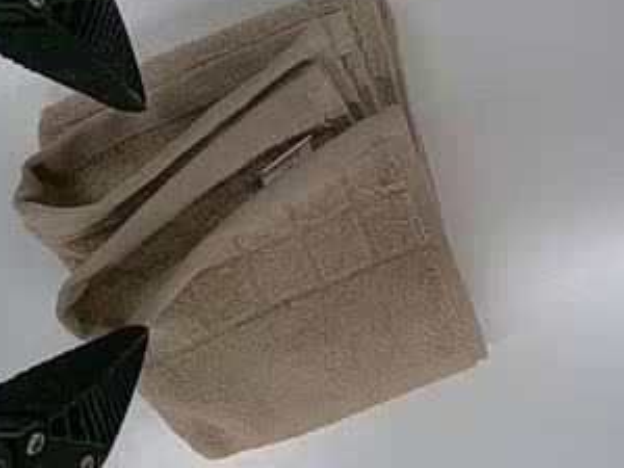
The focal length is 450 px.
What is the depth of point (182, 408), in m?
0.243
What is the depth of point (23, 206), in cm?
19.8
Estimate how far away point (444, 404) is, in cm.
30.3
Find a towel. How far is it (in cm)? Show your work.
Location: (231, 209)
Opposite edges: (179, 49), (327, 422)
Size in the image = sqrt((327 - 179)^2 + (422 - 49)^2) = 401 px
Real size ≈ 21.4 cm
Distance = focal length * real size / size in the image = 450 * 21.4 / 401 = 24.0 cm
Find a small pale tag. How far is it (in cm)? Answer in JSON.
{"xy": [296, 154], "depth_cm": 21.9}
